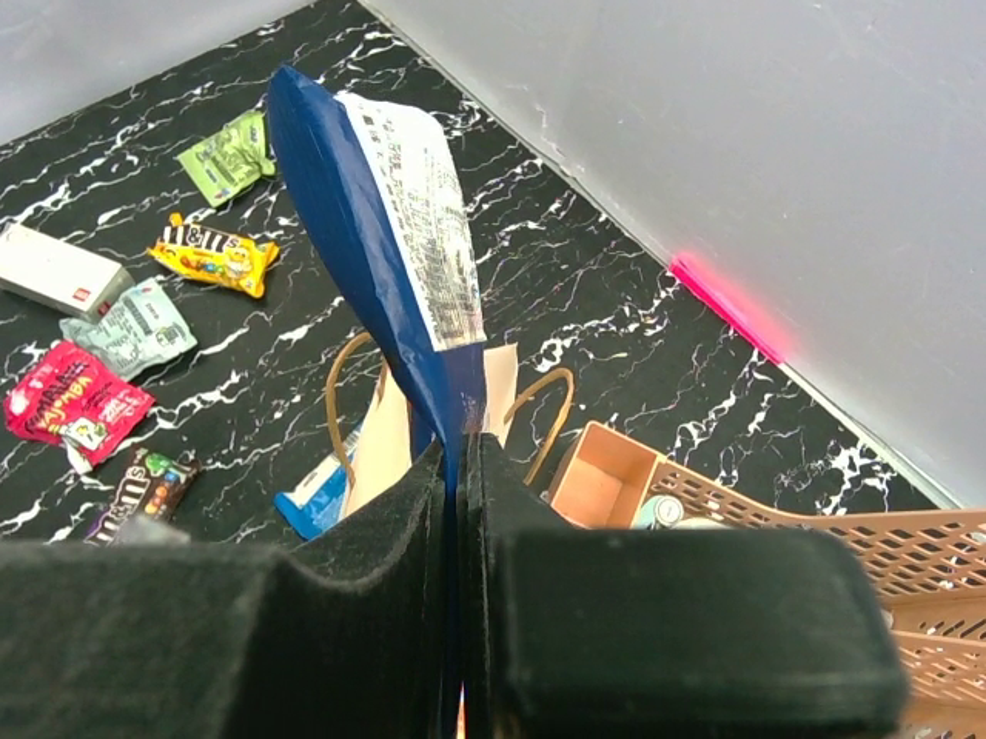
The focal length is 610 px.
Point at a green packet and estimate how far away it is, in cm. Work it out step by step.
Pixel: (231, 160)
Edge pixels: (218, 133), (250, 186)
Size in the image = √((250 - 218)² + (186 - 133)²) = 62 px
Physical size ≈ 6.9 cm
Depth = focal length × physical size / size in the image = 610 × 6.9 / 62 = 67.9 cm
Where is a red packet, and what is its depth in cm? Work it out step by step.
Pixel: (70, 401)
Edge pixels: (26, 376), (120, 441)
Size in the image = √((120 - 26)² + (441 - 376)²) = 114 px
Physical size ≈ 10.2 cm
Depth = focal length × physical size / size in the image = 610 × 10.2 / 114 = 54.6 cm
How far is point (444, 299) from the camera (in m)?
0.122
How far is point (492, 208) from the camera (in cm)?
68.3
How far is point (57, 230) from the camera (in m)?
0.607
